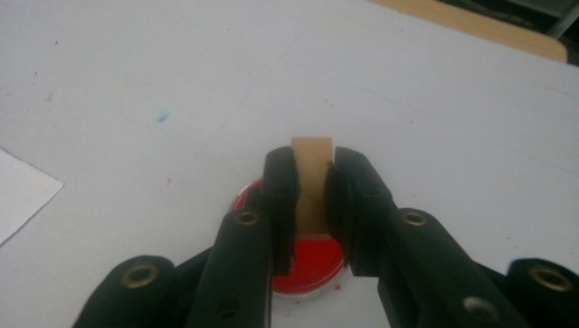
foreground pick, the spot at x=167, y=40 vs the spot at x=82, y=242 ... the spot at x=82, y=242
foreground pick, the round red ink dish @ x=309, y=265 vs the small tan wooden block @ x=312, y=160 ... the small tan wooden block
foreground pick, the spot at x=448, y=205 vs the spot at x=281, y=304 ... the spot at x=281, y=304
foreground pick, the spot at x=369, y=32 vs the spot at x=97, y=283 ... the spot at x=97, y=283
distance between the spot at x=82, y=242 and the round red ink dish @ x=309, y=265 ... 13.8 cm
